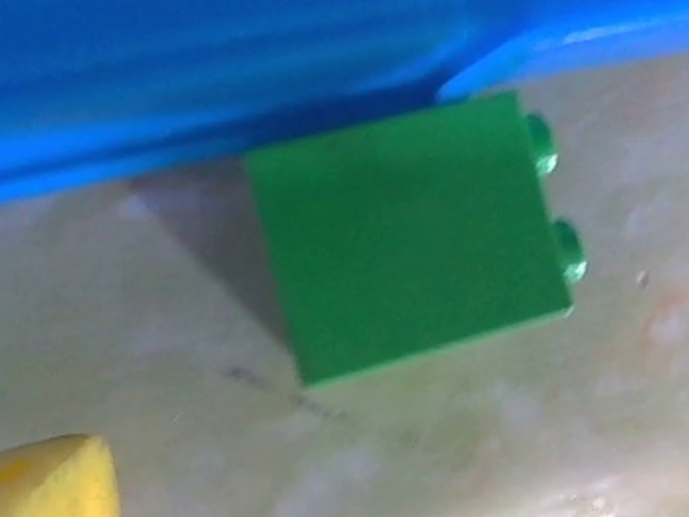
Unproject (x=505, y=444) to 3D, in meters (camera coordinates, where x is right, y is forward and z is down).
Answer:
(0.028, 0.137, 0.032)

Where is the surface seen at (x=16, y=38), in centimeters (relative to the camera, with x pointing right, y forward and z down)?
(-3.1, 7.5, -2.1)

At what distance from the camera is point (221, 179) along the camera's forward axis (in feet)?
0.432

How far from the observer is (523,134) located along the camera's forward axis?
10.5cm

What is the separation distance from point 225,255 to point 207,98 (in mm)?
50

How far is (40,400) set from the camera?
0.129m

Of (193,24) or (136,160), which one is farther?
(136,160)

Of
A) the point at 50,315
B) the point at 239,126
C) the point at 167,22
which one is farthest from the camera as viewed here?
the point at 50,315

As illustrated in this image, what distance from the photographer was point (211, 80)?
80mm

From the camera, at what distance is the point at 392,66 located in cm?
8.7

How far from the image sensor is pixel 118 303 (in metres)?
0.130

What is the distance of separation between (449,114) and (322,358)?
0.036m

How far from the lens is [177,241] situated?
13.1 cm

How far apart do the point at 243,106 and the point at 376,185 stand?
0.069ft

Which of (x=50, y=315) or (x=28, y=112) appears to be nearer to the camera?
(x=28, y=112)

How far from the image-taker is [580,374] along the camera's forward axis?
0.454 ft

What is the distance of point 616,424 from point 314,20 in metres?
0.096

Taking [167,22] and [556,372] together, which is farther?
[556,372]

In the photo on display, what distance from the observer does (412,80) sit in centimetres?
9.4

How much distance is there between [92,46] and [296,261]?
0.038 m

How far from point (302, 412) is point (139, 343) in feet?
0.095

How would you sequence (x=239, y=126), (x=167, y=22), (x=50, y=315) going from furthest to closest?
(x=50, y=315), (x=239, y=126), (x=167, y=22)

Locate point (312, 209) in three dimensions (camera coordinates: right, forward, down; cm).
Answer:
(-0.4, 10.2, -0.6)
